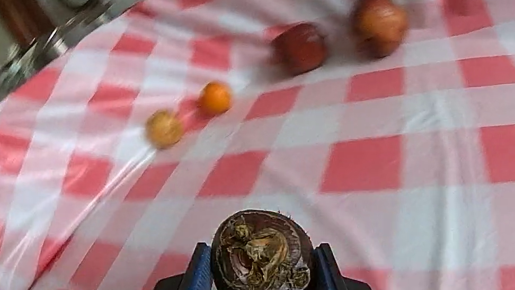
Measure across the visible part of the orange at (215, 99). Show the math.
Actual span: about 3.9 cm
Endpoints: (215, 82), (215, 115)
Apparent span = 115 - 82 = 33 px
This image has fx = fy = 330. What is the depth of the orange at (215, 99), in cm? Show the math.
Distance = focal length * actual span / apparent span = 330 * 3.9 / 33 = 39.0 cm
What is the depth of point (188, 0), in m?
0.40
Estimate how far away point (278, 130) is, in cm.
30.2
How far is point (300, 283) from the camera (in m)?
0.10
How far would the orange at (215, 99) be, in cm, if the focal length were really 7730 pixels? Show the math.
Distance = focal length * actual span / apparent span = 7730 * 3.9 / 33 = 913.5 cm
